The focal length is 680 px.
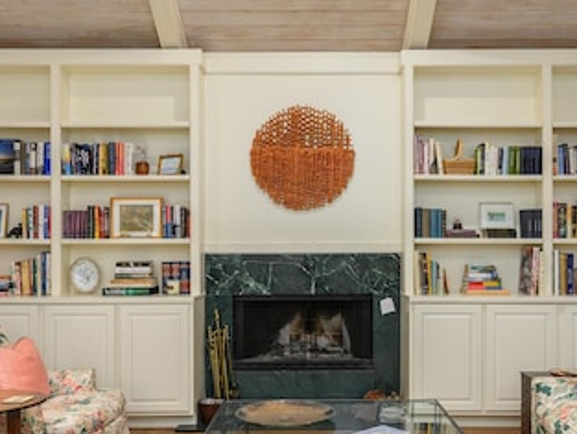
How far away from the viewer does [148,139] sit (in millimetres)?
4934

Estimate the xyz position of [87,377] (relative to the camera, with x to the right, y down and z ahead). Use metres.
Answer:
(-1.14, 0.91, 3.87)

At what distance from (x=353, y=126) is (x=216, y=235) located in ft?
4.07

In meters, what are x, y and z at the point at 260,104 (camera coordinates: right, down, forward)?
(-0.19, -0.79, 4.87)

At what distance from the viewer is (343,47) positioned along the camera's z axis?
4766 mm

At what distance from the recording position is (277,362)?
186 inches

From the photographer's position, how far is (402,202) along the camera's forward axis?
15.6 feet

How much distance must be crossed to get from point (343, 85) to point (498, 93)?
1.12 m

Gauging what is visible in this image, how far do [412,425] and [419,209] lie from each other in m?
2.05

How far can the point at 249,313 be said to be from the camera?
480cm

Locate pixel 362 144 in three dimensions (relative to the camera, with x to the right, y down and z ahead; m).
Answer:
(0.53, -0.51, 4.85)

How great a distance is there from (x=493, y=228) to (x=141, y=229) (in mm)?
2470

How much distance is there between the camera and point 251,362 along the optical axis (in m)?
4.71

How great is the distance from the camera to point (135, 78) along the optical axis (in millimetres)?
4945

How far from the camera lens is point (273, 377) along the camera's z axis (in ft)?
15.4

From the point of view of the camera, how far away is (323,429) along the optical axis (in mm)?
2836

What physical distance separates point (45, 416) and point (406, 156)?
2.76 m

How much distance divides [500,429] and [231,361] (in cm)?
188
